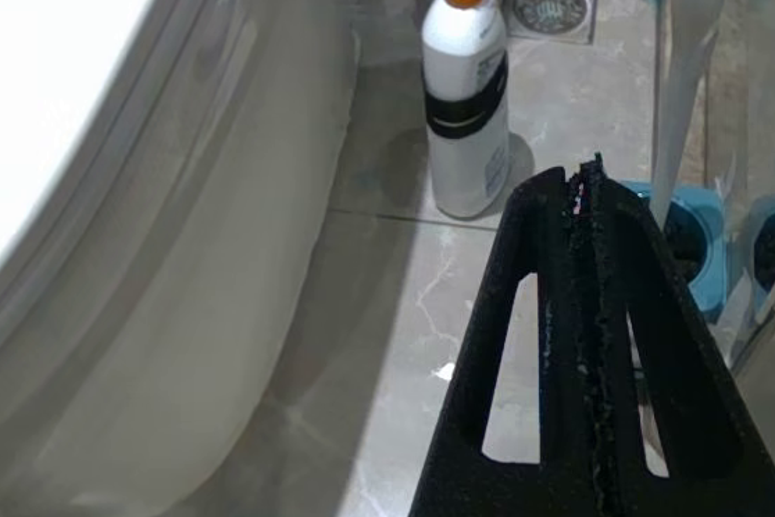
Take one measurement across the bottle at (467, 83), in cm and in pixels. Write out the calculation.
Real size: about 6.7 cm
Edges: (424, 85), (506, 83)
Apparent size = sqrt((506 - 424)^2 + (85 - 83)^2) = 82 px
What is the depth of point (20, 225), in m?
0.33
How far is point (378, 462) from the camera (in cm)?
72.4
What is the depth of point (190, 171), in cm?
44.2
